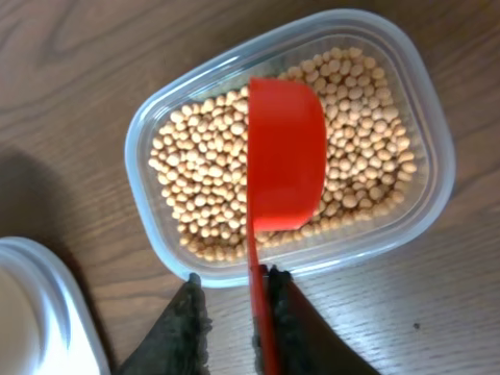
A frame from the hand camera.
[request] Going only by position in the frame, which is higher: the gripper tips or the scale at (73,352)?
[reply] The gripper tips.
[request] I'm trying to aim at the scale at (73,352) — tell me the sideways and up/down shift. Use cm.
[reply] 13.5 centimeters to the left and 18.5 centimeters down.
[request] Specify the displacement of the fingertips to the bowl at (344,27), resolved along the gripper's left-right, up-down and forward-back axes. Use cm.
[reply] 5.5 centimeters to the right, 7.3 centimeters up and 10.2 centimeters forward.
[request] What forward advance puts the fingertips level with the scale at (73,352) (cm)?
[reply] 13.4 centimeters.
